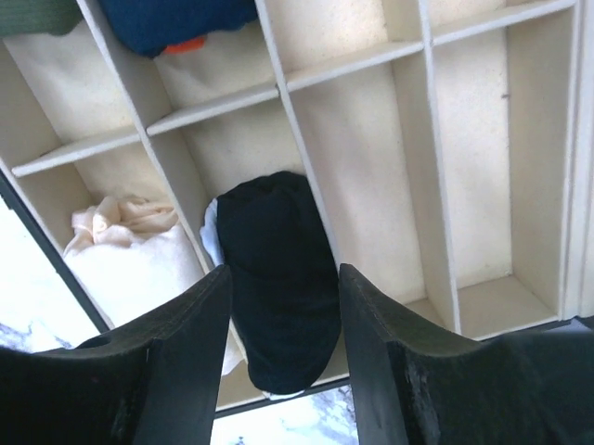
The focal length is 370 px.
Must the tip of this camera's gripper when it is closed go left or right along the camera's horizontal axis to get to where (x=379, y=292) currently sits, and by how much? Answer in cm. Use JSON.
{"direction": "right", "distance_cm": 3.0}

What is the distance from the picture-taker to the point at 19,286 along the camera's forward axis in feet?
0.73

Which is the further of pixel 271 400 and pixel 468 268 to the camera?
pixel 468 268

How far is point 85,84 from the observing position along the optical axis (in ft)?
0.57

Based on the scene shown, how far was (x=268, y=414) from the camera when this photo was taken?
29.2 cm

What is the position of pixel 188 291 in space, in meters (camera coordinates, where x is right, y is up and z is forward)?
(-0.034, -0.021, 0.112)

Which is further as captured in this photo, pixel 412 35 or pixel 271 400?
pixel 271 400

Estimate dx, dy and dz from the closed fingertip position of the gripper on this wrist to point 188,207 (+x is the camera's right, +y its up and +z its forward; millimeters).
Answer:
(-45, 28, 19)

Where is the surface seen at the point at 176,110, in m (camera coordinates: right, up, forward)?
(-0.060, 0.055, 0.177)

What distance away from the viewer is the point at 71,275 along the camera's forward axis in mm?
169

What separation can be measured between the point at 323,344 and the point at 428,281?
84 mm

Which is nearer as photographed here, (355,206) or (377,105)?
(377,105)

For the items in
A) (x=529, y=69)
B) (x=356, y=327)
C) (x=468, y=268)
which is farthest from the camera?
(x=468, y=268)

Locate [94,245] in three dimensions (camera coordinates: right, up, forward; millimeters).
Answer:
(-93, -9, 165)

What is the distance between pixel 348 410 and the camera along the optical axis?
29.7 centimetres

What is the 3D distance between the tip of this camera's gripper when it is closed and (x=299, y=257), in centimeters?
2.6

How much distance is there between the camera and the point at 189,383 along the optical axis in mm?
90

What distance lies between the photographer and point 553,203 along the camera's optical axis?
18.1 centimetres

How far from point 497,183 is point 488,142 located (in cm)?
2.7

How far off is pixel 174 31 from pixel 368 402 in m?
0.14

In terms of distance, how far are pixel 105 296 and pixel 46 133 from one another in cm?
8.4

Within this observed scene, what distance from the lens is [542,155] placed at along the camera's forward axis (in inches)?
7.03

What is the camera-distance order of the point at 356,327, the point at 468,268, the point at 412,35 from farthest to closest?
the point at 468,268, the point at 412,35, the point at 356,327

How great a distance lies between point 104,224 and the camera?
0.17 metres

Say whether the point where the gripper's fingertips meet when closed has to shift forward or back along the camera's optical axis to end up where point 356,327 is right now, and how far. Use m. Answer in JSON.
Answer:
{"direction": "back", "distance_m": 0.047}

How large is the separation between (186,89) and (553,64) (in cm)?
16.8

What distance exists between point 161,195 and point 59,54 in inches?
3.13
